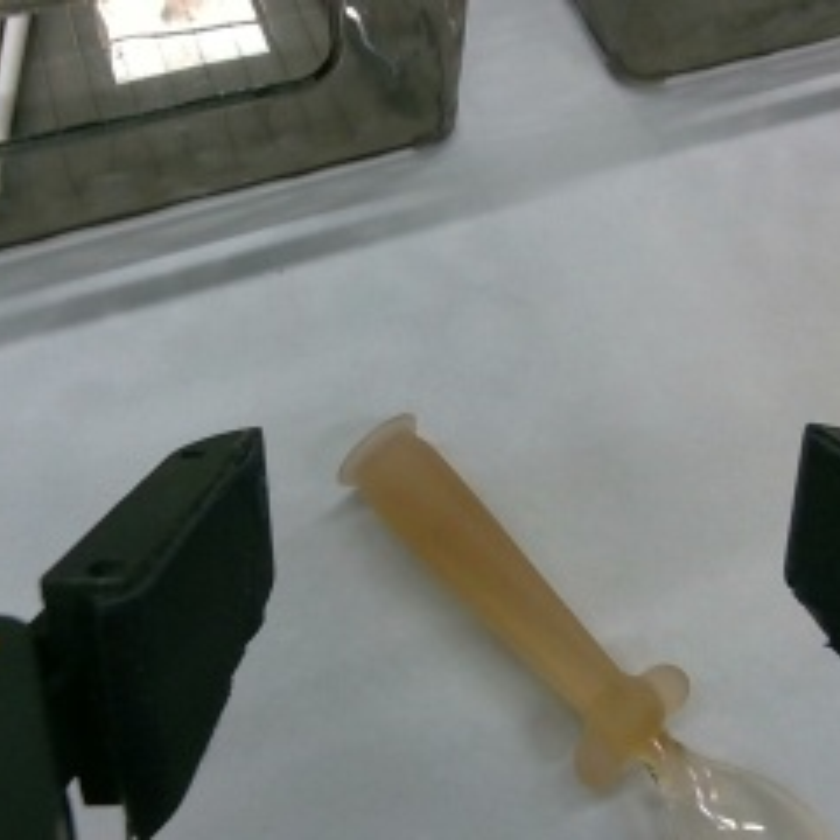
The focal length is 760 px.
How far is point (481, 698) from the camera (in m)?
0.153
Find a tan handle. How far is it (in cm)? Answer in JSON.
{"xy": [397, 470], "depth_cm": 15.7}
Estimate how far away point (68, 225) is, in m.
0.182
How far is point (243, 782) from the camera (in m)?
0.144
